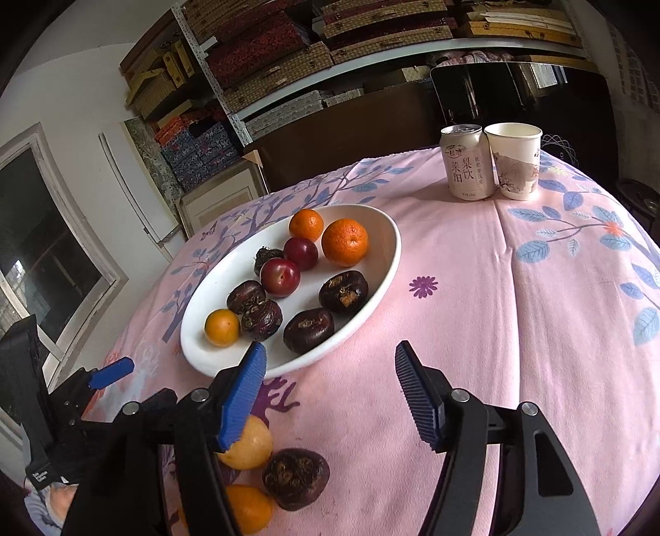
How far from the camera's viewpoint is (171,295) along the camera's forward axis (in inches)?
16.31

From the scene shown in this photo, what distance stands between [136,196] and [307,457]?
1.583 m

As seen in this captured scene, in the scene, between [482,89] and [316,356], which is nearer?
[316,356]

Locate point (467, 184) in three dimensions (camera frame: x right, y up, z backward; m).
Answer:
(0.163, 0.116, -0.259)

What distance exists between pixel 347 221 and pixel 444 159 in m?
0.156

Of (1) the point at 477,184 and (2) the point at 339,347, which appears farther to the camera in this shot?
(1) the point at 477,184

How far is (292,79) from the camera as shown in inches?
32.70

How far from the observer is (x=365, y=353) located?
0.185 metres

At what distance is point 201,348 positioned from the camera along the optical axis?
22.6 cm

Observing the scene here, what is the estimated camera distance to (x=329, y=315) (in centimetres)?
19.1

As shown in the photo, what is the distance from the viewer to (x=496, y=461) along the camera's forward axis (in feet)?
0.294

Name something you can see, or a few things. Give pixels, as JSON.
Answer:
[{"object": "plate", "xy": [383, 268]}]

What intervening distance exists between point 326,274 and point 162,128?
1643 mm

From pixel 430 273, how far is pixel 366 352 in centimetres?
9.2

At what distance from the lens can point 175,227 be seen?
135.6 centimetres

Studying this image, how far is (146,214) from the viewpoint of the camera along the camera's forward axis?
3.789ft

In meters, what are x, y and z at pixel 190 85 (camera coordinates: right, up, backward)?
(-0.816, 1.126, -0.964)

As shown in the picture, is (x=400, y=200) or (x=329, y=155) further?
(x=329, y=155)
